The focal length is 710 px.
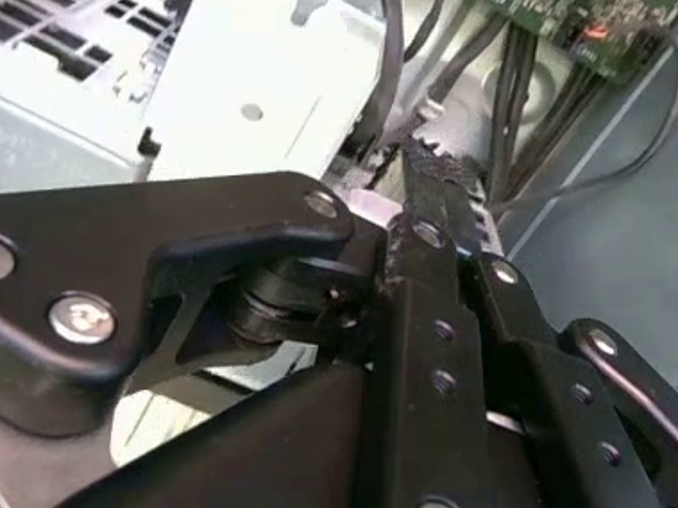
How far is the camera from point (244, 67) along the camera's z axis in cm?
17.6

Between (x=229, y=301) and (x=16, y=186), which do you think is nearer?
(x=229, y=301)

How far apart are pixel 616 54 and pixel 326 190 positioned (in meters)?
0.17

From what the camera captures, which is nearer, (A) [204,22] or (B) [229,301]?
(B) [229,301]

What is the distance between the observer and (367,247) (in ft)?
0.41

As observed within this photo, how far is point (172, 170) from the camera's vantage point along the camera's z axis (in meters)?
0.19

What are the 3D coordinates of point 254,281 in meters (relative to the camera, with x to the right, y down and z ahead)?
(-0.013, 0.004, 0.109)

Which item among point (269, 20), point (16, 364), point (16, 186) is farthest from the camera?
point (16, 186)

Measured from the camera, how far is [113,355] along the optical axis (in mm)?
70

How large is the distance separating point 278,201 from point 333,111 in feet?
0.25

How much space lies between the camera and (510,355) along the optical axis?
10.4 centimetres

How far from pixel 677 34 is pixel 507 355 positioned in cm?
18.9

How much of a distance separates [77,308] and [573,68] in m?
0.25

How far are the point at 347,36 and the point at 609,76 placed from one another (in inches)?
5.09

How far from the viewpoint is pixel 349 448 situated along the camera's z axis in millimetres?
77

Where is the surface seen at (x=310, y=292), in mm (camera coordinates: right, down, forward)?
(-4, 6, 115)

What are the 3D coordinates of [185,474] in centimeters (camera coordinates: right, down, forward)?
(-1.4, 2.0, 6.5)

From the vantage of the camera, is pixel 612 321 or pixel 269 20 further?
pixel 612 321

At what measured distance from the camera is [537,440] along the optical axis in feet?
0.29

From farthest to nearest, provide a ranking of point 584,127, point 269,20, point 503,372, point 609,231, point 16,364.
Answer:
point 584,127 → point 609,231 → point 269,20 → point 503,372 → point 16,364

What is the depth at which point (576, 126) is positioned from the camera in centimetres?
27.9

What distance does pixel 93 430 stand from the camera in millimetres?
73

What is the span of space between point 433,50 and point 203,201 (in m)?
0.19
